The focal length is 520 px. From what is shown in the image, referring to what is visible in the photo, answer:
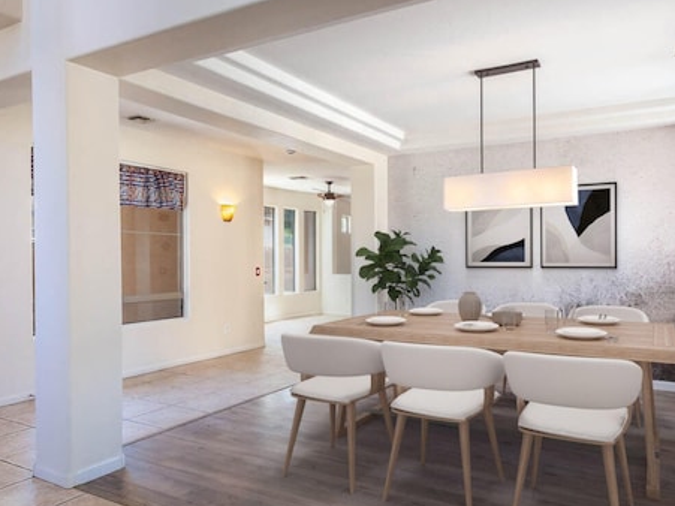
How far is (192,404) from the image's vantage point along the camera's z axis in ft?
14.0

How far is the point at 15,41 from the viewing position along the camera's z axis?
3093 millimetres

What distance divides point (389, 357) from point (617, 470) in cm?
145

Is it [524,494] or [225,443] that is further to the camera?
[225,443]

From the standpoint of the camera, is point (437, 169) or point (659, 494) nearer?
point (659, 494)

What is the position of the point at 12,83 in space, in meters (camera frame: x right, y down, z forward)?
(-1.96, -1.02, 3.22)

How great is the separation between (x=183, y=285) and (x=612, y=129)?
4.72 meters

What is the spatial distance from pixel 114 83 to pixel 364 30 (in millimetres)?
1478

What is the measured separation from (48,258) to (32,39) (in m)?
1.22

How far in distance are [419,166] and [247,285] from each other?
267cm

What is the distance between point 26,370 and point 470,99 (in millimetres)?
4445

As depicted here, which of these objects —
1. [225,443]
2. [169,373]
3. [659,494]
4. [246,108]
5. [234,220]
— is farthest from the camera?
[234,220]

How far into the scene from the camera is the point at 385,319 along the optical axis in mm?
3548

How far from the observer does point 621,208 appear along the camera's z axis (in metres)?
4.73

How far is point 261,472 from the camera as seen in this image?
2916 millimetres

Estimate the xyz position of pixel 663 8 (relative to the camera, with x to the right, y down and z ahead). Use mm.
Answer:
(1796, -1346, 2830)

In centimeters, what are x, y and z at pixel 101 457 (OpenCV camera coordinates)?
(-130, 113, 290)

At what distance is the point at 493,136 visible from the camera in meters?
5.24

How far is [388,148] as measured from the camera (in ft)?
18.7

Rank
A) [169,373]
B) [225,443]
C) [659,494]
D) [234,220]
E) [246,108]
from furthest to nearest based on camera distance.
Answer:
[234,220]
[169,373]
[246,108]
[225,443]
[659,494]

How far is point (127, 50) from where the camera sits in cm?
263

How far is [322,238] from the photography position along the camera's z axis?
10940mm
